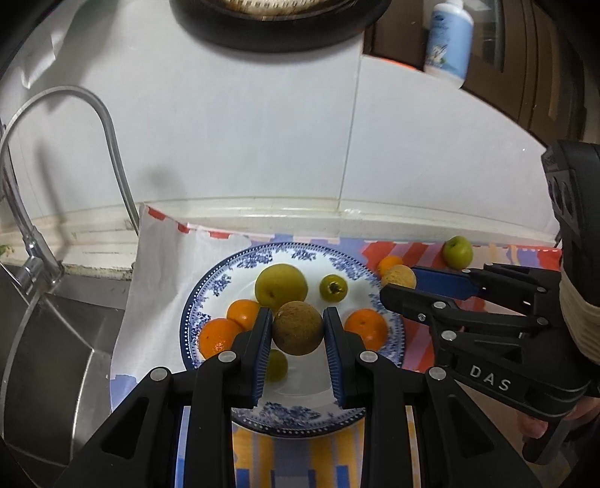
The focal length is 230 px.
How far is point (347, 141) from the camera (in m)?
0.236
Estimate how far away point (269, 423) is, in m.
0.138
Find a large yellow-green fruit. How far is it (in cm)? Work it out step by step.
Pixel: (280, 283)
Opposite edges: (255, 297), (303, 276)
Apparent size = √((303 − 255)² + (297 − 276)²) = 52 px
Physical size ≈ 4.9 cm
Depth = focal length × physical size ÷ apparent size = 230 × 4.9 ÷ 52 = 21.7 cm
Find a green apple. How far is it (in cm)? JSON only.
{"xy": [457, 251], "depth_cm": 26.9}
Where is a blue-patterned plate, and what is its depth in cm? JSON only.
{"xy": [299, 405], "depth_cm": 15.4}
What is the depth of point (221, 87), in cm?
18.5
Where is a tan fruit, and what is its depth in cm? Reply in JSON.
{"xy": [401, 275], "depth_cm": 15.0}
